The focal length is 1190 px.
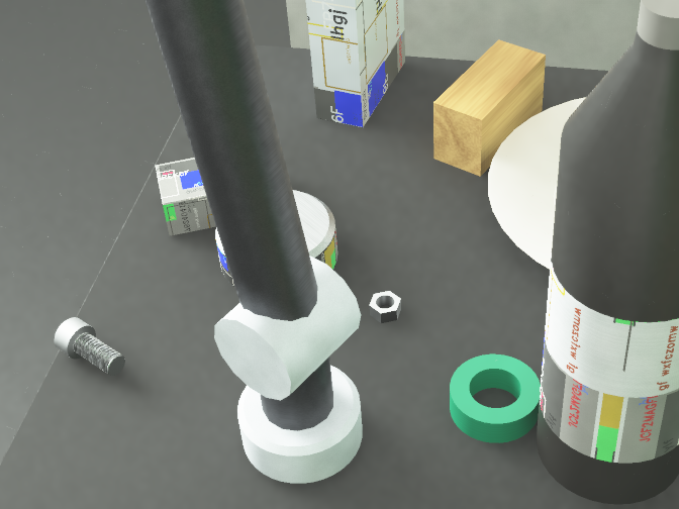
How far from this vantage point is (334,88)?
0.952m

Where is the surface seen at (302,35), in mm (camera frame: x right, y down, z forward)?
(-42, -248, 1352)

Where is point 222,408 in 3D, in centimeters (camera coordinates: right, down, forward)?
(-7.5, 9.9, 76.6)

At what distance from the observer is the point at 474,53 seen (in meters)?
1.317

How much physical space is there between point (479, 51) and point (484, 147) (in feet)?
1.439

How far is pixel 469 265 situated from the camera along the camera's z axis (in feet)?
2.778

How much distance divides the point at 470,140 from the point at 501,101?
3.7cm

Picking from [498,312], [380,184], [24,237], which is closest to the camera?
[498,312]

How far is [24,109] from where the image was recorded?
238.1 cm

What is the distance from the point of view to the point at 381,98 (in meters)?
0.995

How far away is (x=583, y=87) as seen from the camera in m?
0.990

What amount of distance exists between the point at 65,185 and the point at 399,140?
1.364m

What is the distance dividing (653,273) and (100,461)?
36.6cm

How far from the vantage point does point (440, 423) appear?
29.37 inches

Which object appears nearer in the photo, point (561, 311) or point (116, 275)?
point (561, 311)

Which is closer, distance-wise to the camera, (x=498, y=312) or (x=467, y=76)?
(x=498, y=312)

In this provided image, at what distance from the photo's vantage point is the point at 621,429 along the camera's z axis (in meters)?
0.648
